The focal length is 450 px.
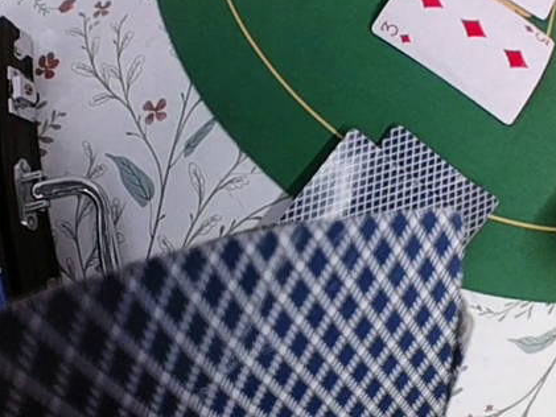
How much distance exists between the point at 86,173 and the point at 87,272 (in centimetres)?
5.1

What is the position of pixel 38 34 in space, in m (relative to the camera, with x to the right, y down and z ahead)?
(-0.146, -0.102, 0.232)

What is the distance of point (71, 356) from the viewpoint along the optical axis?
0.037 metres

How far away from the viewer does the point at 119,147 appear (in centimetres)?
22.1

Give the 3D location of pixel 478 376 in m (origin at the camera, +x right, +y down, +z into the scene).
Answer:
(0.097, 0.084, 0.195)

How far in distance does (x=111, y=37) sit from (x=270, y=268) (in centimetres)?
22.6

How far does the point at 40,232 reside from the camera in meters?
0.209

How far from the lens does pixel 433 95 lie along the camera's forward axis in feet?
0.668

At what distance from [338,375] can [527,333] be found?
7.41 inches

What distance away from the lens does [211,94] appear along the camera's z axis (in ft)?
0.709

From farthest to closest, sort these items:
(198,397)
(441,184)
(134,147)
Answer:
(134,147)
(441,184)
(198,397)

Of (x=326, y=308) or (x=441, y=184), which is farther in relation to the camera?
(x=441, y=184)

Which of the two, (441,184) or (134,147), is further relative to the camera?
(134,147)

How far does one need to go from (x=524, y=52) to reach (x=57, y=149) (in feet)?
0.825

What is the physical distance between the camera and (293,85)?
211mm

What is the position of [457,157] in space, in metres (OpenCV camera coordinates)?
(0.085, -0.024, 0.201)

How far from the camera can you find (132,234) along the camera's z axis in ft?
0.713

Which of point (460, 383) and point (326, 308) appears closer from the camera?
point (326, 308)

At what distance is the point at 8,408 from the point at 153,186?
0.620 feet

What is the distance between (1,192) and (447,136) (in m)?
0.217

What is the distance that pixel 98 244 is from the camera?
20.9cm

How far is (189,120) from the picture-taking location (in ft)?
0.713

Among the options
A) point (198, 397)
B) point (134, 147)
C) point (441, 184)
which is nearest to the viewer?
point (198, 397)
